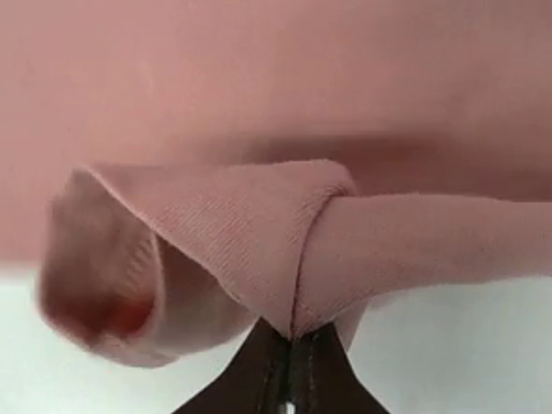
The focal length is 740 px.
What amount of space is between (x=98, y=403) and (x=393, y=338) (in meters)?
0.12

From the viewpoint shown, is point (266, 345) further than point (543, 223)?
No

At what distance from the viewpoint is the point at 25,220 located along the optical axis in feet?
0.81

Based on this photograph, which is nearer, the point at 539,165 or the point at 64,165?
the point at 539,165

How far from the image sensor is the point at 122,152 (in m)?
0.23

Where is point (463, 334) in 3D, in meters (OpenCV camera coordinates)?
(0.062, 0.042, 0.235)

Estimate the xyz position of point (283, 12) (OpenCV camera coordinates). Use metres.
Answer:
(0.002, -0.052, 0.202)

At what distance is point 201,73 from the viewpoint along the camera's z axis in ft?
0.70

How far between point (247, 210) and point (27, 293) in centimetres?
14.8

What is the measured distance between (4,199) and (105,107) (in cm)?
5.1

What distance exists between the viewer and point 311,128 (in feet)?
0.70

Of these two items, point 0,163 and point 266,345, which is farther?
point 0,163

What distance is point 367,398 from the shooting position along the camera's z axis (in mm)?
97

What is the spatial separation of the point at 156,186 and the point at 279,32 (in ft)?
0.27

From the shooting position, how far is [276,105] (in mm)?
214

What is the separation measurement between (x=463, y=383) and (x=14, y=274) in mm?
159

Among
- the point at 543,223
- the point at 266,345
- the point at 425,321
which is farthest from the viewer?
the point at 425,321

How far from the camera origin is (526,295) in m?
0.23

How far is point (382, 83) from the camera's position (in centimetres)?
20.5

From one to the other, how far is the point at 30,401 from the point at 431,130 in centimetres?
18.4

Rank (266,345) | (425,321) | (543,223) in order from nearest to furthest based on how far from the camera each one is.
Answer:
(266,345) < (543,223) < (425,321)

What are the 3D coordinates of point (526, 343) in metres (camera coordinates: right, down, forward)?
(0.082, 0.045, 0.233)

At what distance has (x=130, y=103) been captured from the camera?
8.75 inches
